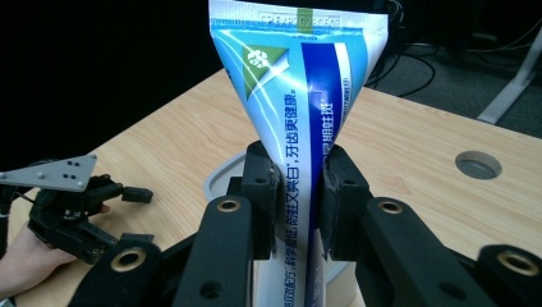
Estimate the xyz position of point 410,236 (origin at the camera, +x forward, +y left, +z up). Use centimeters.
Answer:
(6.2, -3.1, -1.9)

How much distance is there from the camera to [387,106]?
0.461 metres

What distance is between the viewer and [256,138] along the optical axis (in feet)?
1.533

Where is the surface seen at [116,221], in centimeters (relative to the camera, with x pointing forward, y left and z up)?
(40.2, 22.3, -10.0)

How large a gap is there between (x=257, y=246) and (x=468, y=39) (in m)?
1.595

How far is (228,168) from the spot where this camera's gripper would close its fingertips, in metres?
0.175

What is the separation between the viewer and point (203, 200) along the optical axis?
39.8 cm

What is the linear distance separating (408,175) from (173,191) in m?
0.334

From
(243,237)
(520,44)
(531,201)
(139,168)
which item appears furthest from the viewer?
(520,44)

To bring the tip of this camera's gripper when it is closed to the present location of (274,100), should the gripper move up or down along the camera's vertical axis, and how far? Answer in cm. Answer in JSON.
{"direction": "up", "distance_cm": 2.2}

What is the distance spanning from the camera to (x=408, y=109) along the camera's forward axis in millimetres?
448

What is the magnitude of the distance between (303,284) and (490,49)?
2014 mm

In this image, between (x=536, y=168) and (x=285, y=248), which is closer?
(x=285, y=248)

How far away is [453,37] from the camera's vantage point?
1377mm

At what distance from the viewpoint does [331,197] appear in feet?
0.260

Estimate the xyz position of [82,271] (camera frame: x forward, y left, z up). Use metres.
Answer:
(0.354, 0.242, -0.152)

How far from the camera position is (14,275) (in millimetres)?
313

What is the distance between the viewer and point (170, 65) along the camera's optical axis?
86.3 centimetres

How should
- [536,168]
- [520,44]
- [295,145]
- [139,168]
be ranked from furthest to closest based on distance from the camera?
[520,44] → [139,168] → [536,168] → [295,145]

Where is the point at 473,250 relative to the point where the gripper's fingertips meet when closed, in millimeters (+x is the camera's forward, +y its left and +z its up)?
(172, -200, -93)

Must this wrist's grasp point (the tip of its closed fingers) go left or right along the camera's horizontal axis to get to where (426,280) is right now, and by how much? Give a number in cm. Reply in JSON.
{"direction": "right", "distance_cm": 1.9}

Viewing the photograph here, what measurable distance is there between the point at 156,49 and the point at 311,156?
2.823ft

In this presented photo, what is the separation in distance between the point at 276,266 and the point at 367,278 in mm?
32

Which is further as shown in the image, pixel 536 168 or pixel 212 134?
pixel 212 134

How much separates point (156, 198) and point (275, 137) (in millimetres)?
381

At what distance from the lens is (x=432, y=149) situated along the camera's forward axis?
1.260ft

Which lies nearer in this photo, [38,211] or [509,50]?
[38,211]
